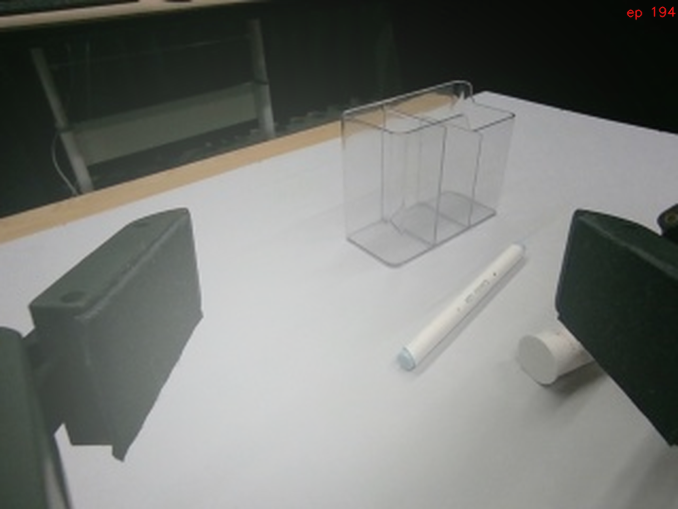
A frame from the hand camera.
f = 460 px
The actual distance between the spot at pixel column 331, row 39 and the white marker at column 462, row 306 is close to 2.57 meters.
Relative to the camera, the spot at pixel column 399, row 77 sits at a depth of 1.53 meters.
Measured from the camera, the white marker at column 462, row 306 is 0.28 meters away.
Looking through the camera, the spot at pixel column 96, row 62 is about 1.73 meters away.
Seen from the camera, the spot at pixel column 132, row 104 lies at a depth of 1.87 meters.
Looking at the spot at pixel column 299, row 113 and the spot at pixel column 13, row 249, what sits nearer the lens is the spot at pixel column 13, row 249.
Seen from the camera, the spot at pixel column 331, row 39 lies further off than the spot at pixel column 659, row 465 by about 2.33 meters.
